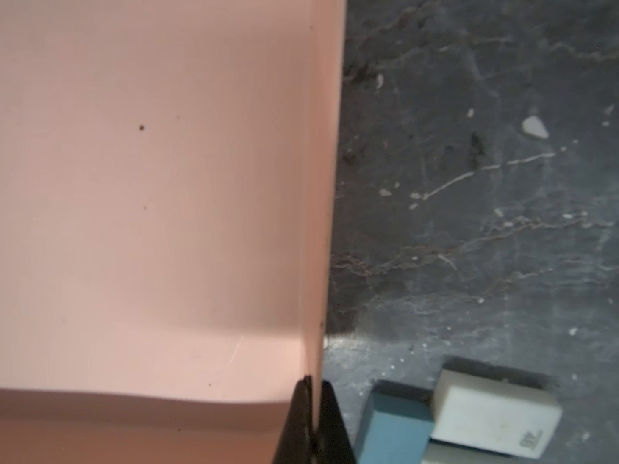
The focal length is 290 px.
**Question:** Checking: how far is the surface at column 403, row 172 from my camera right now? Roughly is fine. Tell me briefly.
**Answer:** From the lens, the surface at column 403, row 172 is about 10 centimetres away.

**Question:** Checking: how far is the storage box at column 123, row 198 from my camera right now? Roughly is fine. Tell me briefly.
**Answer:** From the lens, the storage box at column 123, row 198 is about 10 centimetres away.

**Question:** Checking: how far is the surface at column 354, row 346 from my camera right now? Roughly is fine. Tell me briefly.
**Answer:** From the lens, the surface at column 354, row 346 is about 11 centimetres away.

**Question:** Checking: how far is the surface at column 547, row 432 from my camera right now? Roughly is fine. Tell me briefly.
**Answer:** From the lens, the surface at column 547, row 432 is about 11 centimetres away.

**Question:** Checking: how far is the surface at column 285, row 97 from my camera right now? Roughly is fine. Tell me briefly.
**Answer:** From the lens, the surface at column 285, row 97 is about 9 centimetres away.

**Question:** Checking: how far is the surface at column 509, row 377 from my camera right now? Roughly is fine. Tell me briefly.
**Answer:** From the lens, the surface at column 509, row 377 is about 12 centimetres away.

